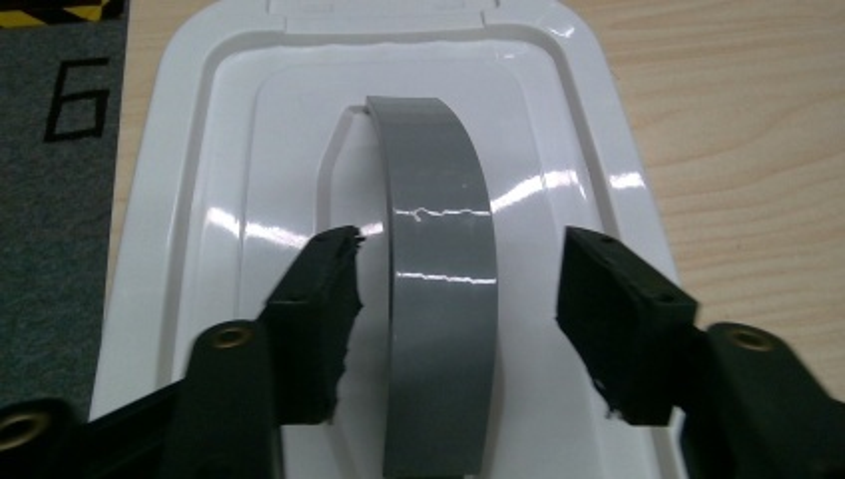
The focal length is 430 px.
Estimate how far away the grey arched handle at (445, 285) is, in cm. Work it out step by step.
True size ≈ 2.4 cm
Edges: (391, 288), (497, 283)
Size in the image = sqrt((497 - 391)^2 + (288 - 283)^2) = 106 px
Depth = focal length * true size / size in the image = 430 * 2.4 / 106 = 9.7 cm
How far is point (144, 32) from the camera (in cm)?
17.8
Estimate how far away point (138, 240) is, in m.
0.14
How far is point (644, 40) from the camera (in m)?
0.19
